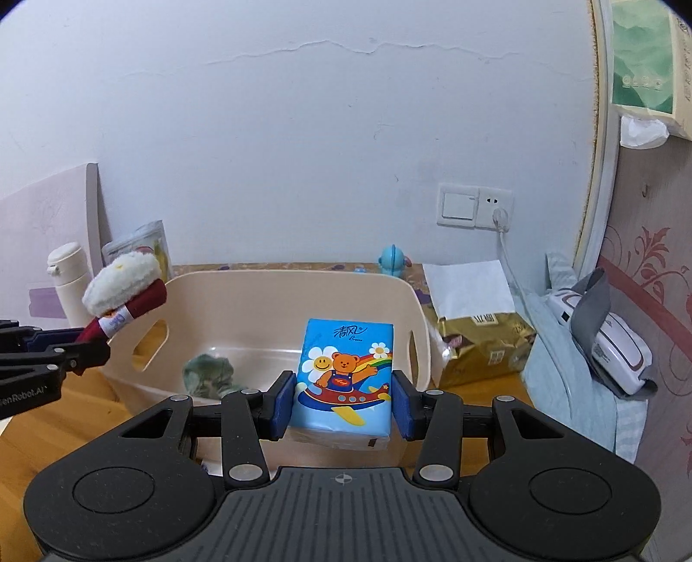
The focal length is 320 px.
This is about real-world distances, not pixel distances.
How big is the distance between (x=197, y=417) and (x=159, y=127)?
2.277ft

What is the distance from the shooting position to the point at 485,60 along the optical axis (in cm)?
45.2

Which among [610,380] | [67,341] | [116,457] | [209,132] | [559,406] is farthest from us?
[209,132]

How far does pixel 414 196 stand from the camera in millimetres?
614

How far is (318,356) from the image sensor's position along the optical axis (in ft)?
0.450

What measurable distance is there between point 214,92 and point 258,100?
0.315 ft

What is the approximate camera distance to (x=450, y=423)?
0.078 meters

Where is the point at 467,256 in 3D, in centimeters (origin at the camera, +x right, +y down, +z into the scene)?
(27.5, -10.7, 67.7)

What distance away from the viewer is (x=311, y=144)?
563mm

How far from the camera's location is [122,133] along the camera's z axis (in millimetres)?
522

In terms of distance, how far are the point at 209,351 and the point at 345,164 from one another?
420 millimetres

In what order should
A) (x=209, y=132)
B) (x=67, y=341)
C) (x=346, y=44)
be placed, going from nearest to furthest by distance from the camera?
(x=67, y=341), (x=346, y=44), (x=209, y=132)

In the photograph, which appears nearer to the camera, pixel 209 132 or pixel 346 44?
pixel 346 44

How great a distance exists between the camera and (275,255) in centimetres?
68.4

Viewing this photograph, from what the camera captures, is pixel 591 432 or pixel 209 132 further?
pixel 209 132

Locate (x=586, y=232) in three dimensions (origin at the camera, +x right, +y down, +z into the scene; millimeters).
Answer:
(592, -174, 610)

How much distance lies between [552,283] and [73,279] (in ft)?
3.085

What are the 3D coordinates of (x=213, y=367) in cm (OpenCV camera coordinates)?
(-14.6, 7.1, 33.9)

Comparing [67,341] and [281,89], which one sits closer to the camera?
[67,341]

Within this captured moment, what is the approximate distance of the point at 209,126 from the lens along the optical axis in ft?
1.760

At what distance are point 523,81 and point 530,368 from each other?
1.841ft

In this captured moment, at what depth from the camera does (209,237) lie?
2.171 ft

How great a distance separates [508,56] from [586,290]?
0.501 metres
